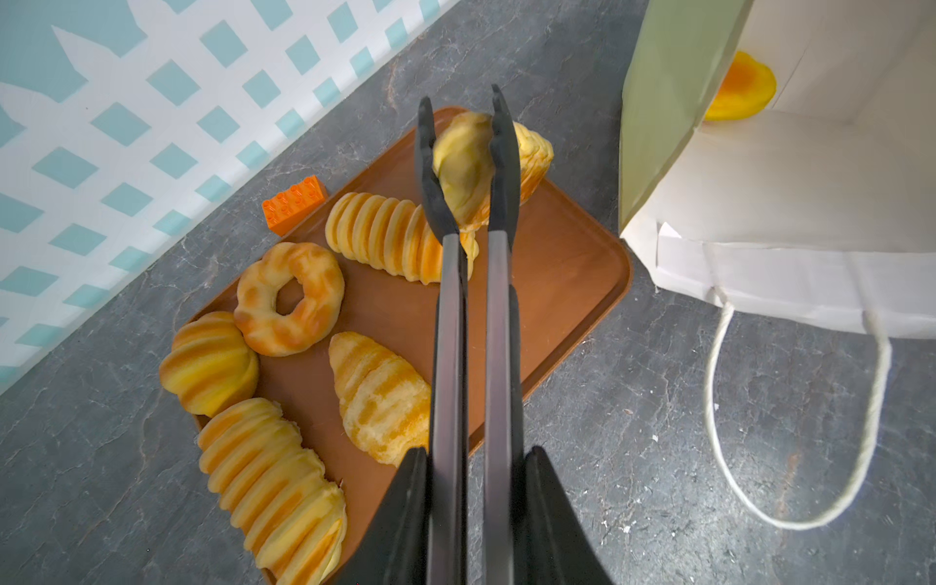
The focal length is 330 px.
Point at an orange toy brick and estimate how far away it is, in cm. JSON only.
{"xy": [287, 208], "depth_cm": 33.6}
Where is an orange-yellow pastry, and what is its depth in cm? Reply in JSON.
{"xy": [278, 334], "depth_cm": 28.9}
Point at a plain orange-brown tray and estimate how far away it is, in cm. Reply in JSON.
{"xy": [570, 259], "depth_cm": 30.1}
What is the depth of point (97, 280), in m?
0.379
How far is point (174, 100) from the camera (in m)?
0.328
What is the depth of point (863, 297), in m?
0.167
